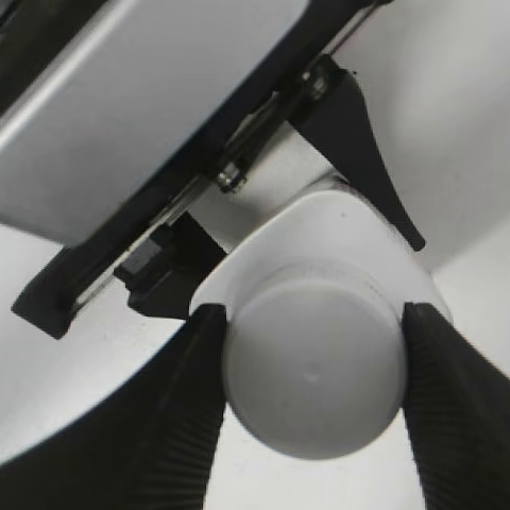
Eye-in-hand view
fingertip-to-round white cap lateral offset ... 0.1 centimetres left
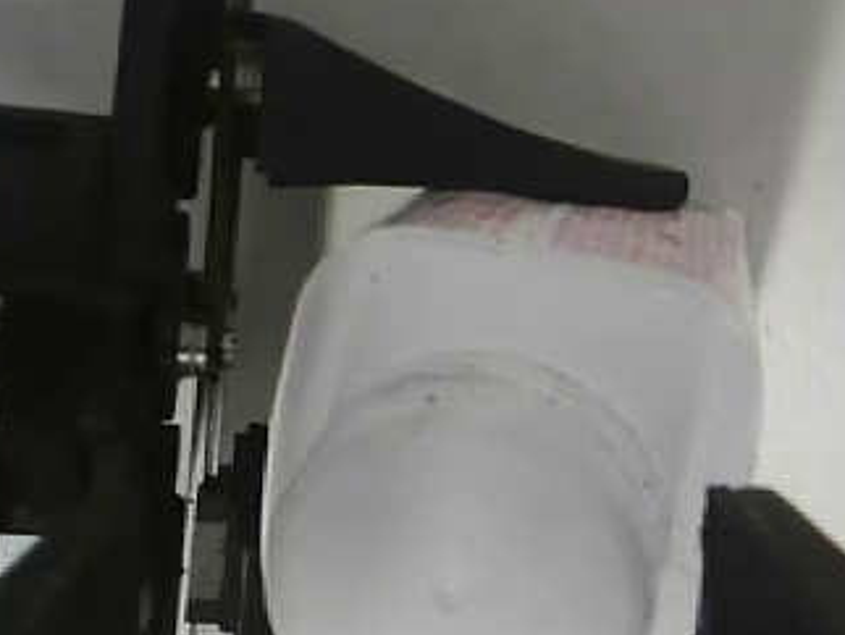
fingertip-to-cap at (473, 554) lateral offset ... 0.4 centimetres right
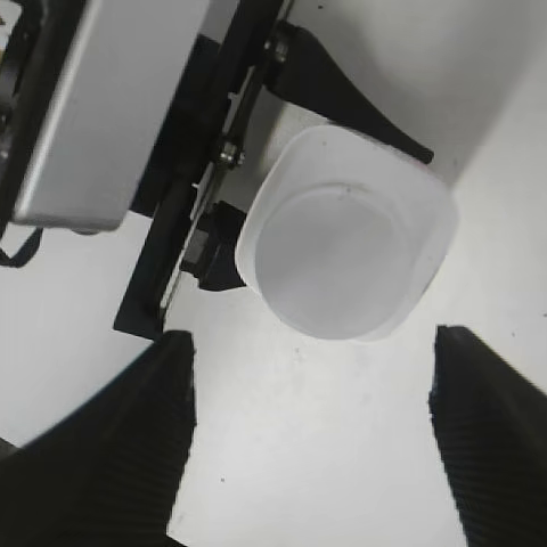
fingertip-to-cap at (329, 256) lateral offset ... 0.4 centimetres right
